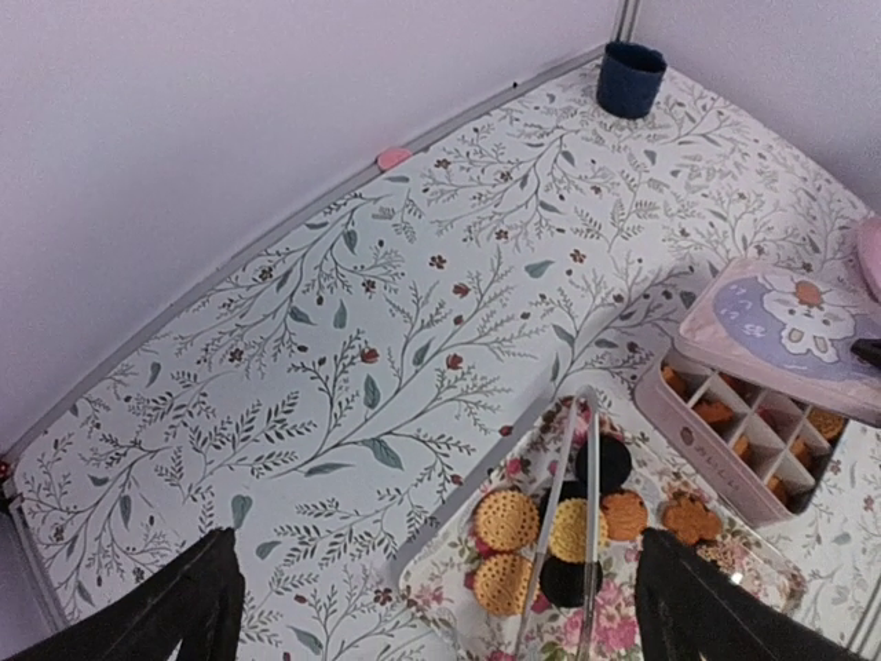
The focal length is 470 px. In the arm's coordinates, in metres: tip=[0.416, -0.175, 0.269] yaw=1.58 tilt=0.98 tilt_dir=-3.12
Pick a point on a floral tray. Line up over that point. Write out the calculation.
Floral tray: pixel (435, 579)
Going straight down, the gripper lands at: (445, 573)
Error right in the picture: about -0.008 m
Error up in the picture: about -0.004 m
Picture right, in the arm's axes = (cos(yaw), sin(yaw)) = (cos(1.58), sin(1.58)) = (-0.009, 1.000)
Picture up, in the arm's axes = (-sin(yaw), cos(yaw)) = (-1.000, -0.009)
Move = error right * picture right + error up * picture up = -0.008 * (-0.009, 1.000) + (-0.004) * (-1.000, -0.009) = (0.004, -0.008) m
New position = tip + move = (0.416, -0.175) + (0.004, -0.008) = (0.420, -0.183) m
Distance to move = sqrt(0.004^2 + (-0.008)^2) = 0.009 m
Lined up before moving (within 0.02 m)? 0.009 < 0.02, so yes
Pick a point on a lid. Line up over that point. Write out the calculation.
Lid: pixel (775, 327)
Going straight down, the gripper lands at: (445, 573)
Error right in the picture: about 0.257 m
Error up in the picture: about 0.148 m
Picture right, in the arm's axes = (cos(yaw), sin(yaw)) = (cos(1.58), sin(1.58)) = (-0.009, 1.000)
Picture up, in the arm's axes = (-sin(yaw), cos(yaw)) = (-1.000, -0.009)
Move = error right * picture right + error up * picture up = 0.257 * (-0.009, 1.000) + 0.148 * (-1.000, -0.009) = (-0.150, 0.256) m
New position = tip + move = (0.416, -0.175) + (-0.150, 0.256) = (0.266, 0.081) m
Distance to move = sqrt((-0.150)^2 + 0.256^2) = 0.297 m
Lined up before moving (within 0.02 m)? 0.297 >= 0.02, so no
